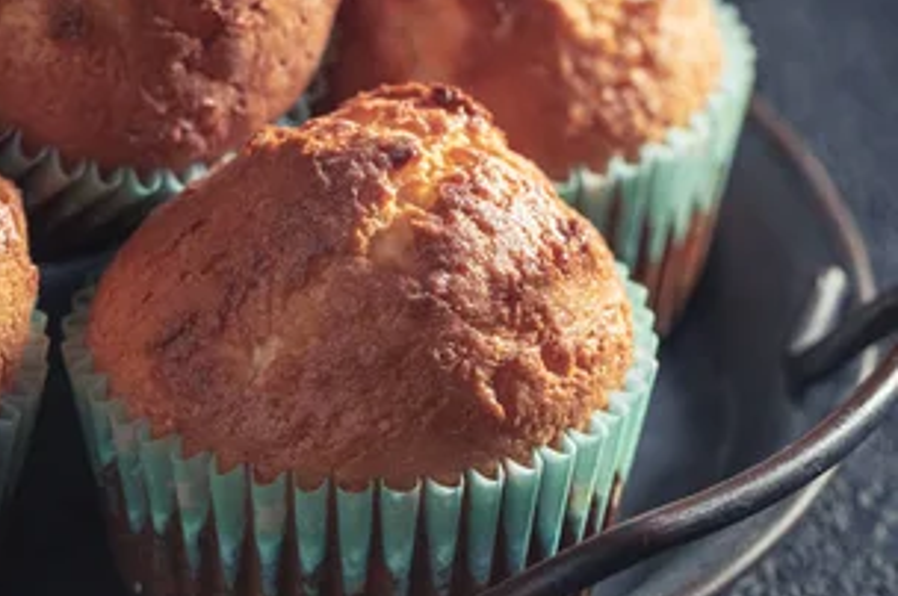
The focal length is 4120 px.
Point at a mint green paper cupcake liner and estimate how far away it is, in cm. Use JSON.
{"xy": [332, 538], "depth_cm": 47.9}
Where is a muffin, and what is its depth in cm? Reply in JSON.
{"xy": [355, 387], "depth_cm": 47.5}
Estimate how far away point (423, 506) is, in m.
0.476
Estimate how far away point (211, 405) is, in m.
0.480
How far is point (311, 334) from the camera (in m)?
0.476
